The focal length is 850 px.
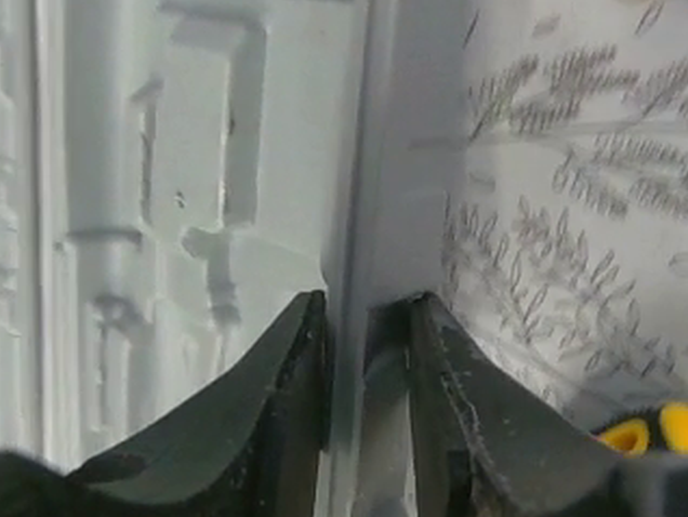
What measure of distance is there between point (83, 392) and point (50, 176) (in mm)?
55

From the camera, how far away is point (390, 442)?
0.15 metres

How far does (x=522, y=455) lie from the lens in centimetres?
7.9

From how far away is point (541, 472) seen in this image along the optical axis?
0.241 feet

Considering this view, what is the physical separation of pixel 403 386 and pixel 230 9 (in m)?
0.08

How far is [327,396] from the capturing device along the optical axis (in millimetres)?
138

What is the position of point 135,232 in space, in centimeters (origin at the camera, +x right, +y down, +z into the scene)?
(-5.1, -0.7, 20.9)

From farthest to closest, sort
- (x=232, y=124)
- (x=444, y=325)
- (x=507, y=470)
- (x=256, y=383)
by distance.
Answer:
1. (x=232, y=124)
2. (x=444, y=325)
3. (x=256, y=383)
4. (x=507, y=470)

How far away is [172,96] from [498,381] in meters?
0.10

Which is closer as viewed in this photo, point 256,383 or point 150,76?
point 256,383

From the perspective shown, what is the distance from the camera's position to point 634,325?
182 millimetres

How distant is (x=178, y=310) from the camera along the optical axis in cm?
19.6

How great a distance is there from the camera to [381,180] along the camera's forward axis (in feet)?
0.43

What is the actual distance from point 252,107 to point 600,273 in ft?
0.27

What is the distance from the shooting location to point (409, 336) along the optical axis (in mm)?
134

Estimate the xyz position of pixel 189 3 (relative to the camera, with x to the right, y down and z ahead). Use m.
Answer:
(-0.033, -0.054, 0.179)

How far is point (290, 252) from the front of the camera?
165 millimetres

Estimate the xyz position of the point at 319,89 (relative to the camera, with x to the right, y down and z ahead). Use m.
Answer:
(-0.004, -0.031, 0.153)

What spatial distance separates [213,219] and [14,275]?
2.99 inches

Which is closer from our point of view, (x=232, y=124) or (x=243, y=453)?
(x=243, y=453)

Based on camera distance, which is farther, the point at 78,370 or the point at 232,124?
the point at 78,370

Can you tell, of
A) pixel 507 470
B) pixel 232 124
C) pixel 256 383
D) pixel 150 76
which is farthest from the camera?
pixel 150 76

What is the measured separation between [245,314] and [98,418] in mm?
64
